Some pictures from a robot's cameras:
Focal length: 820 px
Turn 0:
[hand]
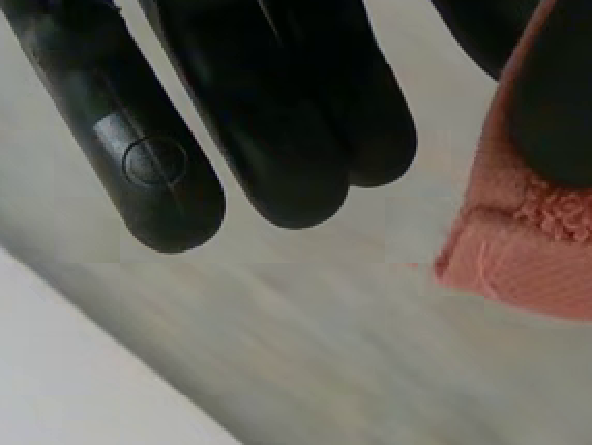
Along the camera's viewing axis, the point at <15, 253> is 70.3cm out.
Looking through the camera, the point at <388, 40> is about 58.1cm away.
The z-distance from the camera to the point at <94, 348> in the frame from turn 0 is 64.9cm.
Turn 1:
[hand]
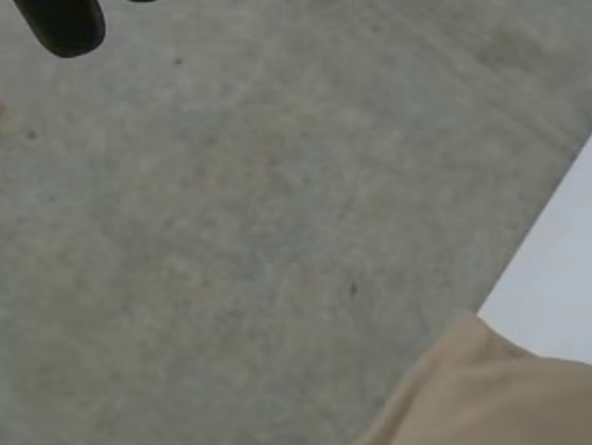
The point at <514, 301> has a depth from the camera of 61.6cm.
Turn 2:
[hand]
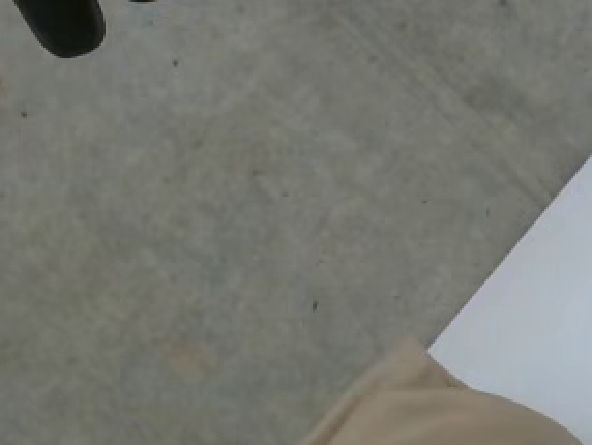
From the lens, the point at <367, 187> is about 69.3cm away.
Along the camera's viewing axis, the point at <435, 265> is 70.2cm out.
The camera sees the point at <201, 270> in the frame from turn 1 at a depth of 65.8cm.
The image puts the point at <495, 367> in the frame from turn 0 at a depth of 54.3cm.
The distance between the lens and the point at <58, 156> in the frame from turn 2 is 66.4cm.
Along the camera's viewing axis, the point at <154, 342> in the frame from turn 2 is 67.7cm out.
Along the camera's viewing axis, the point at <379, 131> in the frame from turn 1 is 66.9cm out.
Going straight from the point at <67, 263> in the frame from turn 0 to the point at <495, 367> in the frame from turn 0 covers 35.5cm.
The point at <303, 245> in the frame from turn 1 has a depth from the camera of 66.6cm.
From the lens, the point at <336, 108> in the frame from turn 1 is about 66.5cm away.
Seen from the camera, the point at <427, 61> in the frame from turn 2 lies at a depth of 69.6cm.
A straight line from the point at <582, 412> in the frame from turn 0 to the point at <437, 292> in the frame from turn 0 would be 12.6cm long.
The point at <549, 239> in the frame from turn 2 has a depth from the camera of 64.8cm.
